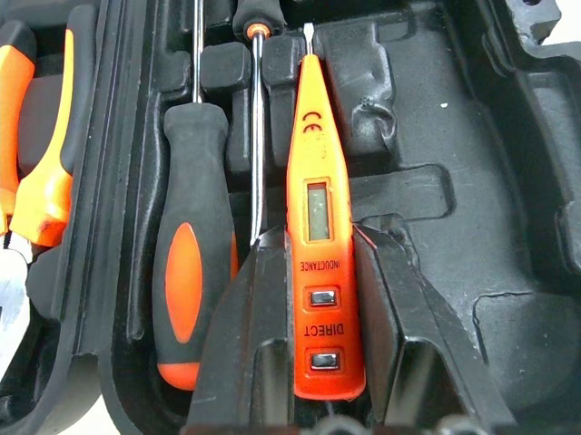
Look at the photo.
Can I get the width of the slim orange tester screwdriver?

1.6 centimetres

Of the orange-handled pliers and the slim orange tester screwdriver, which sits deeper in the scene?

The orange-handled pliers

